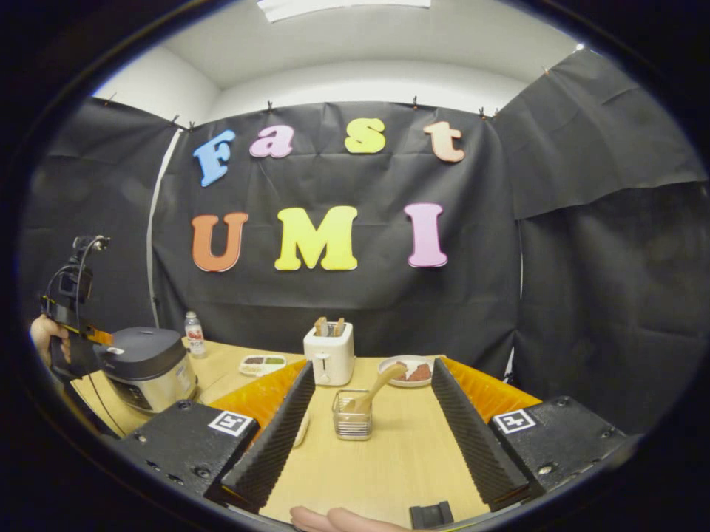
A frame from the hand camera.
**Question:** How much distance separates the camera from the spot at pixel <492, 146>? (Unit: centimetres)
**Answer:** 96.3

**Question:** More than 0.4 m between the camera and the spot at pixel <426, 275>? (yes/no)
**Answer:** yes

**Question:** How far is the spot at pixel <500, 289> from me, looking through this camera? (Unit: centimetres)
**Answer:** 90.3

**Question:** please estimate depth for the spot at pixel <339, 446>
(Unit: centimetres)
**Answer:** 32.8

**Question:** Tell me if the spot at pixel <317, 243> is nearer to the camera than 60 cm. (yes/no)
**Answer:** no

